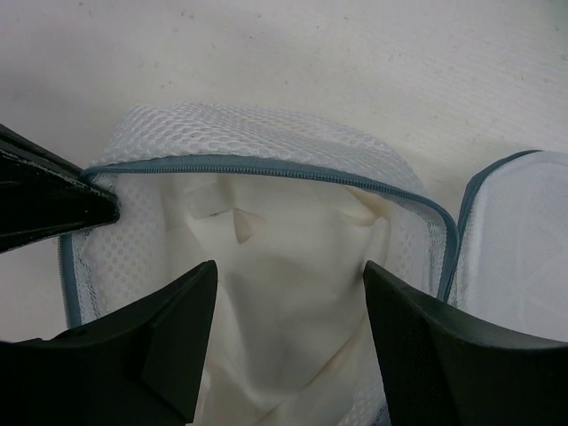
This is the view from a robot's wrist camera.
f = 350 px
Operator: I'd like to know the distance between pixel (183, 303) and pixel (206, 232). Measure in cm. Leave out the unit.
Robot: 7.8
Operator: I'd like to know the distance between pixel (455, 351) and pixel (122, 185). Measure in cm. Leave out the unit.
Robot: 14.0
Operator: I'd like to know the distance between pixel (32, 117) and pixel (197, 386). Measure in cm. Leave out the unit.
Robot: 27.2
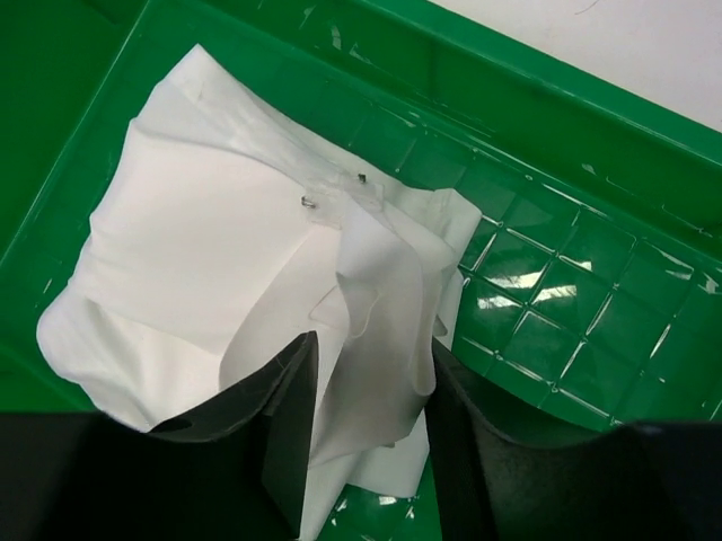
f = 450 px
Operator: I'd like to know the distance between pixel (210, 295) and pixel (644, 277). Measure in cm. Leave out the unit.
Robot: 18.2
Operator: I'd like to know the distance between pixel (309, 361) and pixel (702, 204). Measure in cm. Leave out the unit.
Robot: 15.1
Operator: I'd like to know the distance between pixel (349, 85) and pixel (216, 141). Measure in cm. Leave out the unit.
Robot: 9.5
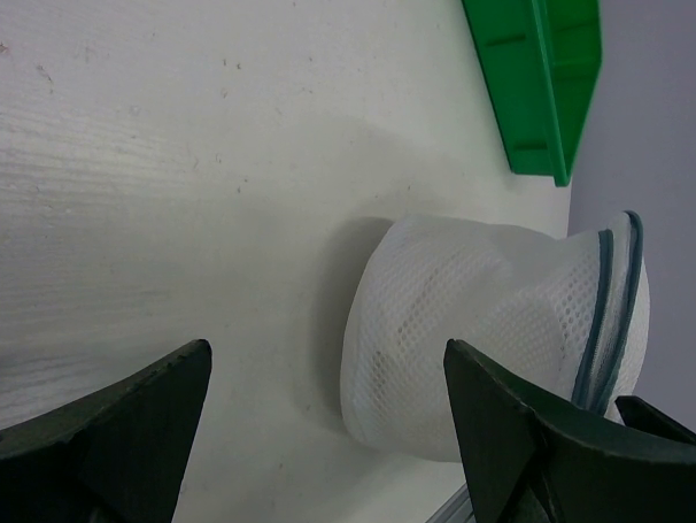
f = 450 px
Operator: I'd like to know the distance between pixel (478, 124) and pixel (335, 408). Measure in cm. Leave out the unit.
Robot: 30.5
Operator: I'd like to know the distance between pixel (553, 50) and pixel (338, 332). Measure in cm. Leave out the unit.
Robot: 53.7
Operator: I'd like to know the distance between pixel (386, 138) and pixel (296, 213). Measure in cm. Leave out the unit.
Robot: 10.4
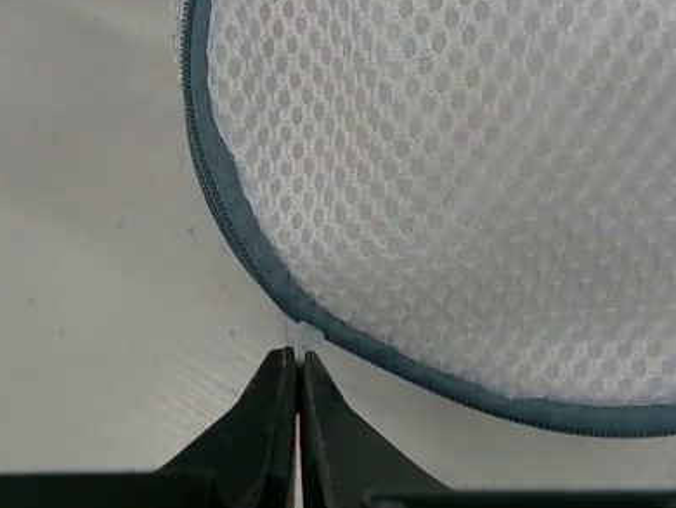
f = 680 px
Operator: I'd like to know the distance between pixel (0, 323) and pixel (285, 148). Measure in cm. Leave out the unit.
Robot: 23.6
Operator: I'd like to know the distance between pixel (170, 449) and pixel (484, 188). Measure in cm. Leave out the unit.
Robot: 19.9
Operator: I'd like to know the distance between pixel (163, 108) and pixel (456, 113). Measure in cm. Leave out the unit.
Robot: 21.4
